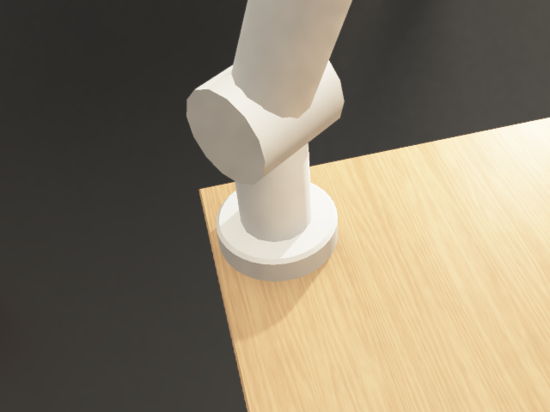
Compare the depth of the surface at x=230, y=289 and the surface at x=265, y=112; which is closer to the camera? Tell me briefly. The surface at x=265, y=112 sits closer.
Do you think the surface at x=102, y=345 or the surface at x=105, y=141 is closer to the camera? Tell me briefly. It looks like the surface at x=102, y=345 is nearer.
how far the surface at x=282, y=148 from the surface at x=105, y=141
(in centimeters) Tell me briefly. About 150.2cm, straight-line.
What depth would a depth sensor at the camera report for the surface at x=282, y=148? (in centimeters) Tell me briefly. Close to 62.9cm.
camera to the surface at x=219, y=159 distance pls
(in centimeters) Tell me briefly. Somewhere near 67.2cm.
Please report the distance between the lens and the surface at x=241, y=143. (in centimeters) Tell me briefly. I'd say 62.8cm.
